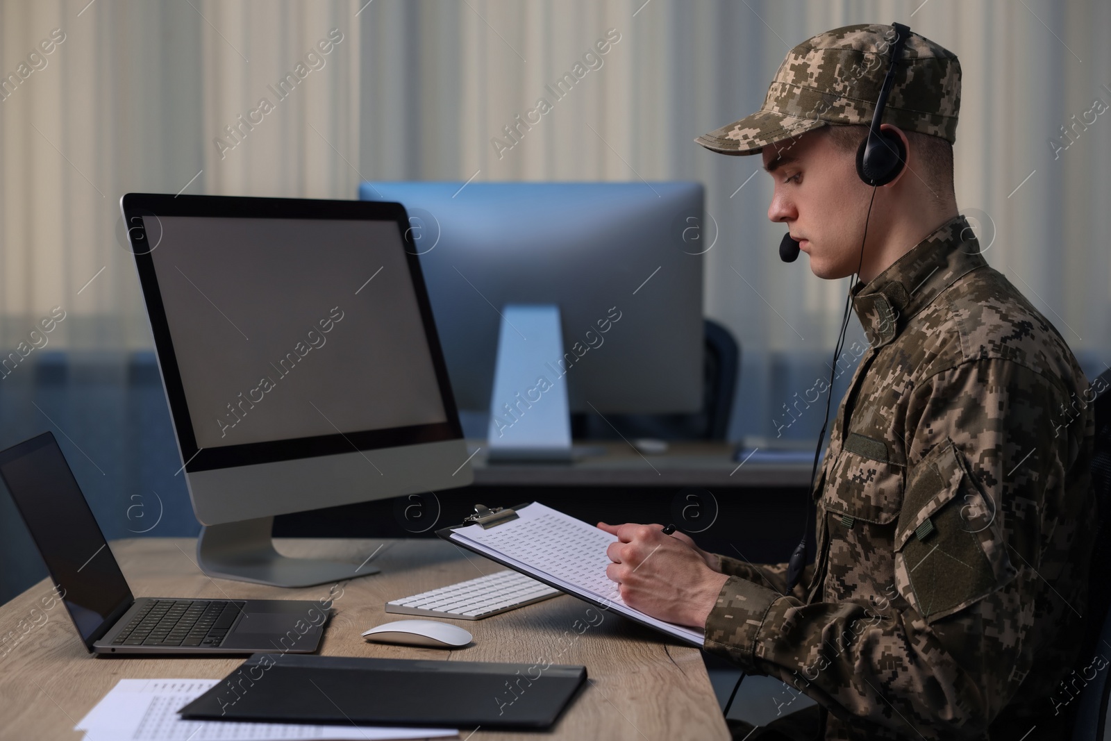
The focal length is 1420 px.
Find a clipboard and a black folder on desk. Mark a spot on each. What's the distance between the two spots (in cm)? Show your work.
Clipboard: pixel (551, 580), depth ≈ 146.1 cm
Black folder on desk: pixel (389, 694), depth ≈ 127.6 cm
Offset across the image ≈ 16.3 cm
Depth offset = 146.1 − 127.6 = 18.5 cm
Distance = √(offset across the image² + depth offset²) = √(16.3² + 18.5²) = 24.7 cm
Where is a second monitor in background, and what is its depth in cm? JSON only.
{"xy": [569, 272], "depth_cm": 223.9}
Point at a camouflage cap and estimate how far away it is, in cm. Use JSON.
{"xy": [850, 89], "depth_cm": 147.1}
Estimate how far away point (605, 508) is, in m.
2.309
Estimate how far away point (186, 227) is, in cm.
164.8
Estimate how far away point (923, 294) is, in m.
1.471
